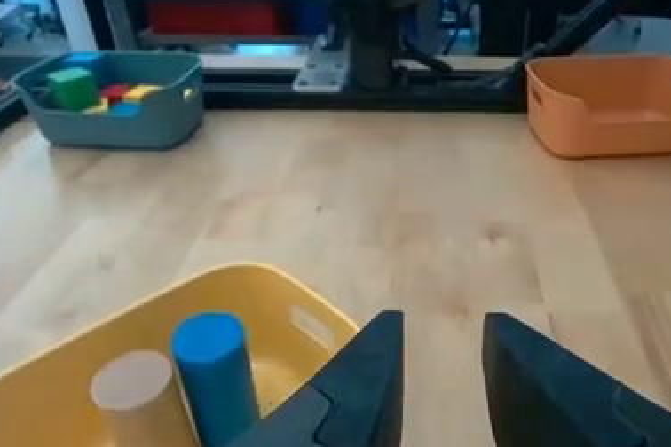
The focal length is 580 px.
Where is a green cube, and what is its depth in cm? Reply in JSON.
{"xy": [75, 91], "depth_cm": 50.6}
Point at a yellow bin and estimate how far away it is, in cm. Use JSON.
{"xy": [32, 412], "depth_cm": 23.8}
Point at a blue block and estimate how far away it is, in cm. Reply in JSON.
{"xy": [210, 337], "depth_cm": 23.9}
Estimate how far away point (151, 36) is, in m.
2.308
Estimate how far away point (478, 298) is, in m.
0.353
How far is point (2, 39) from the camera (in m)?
3.682
